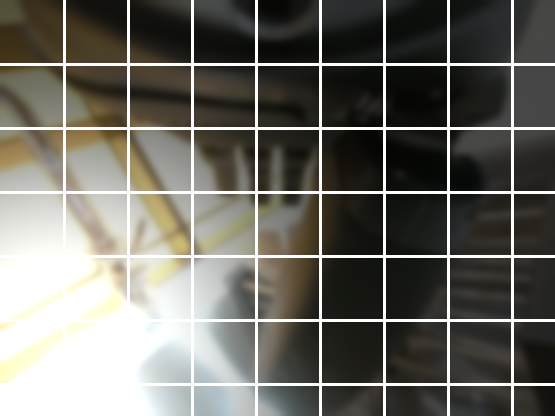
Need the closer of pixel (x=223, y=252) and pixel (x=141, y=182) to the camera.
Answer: pixel (x=223, y=252)
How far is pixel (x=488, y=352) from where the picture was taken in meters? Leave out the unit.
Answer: 0.175
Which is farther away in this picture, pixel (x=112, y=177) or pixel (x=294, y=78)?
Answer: pixel (x=112, y=177)
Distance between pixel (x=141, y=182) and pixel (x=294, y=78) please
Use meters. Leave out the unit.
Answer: 0.525
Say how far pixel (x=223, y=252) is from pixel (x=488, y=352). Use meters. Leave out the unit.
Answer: 0.350
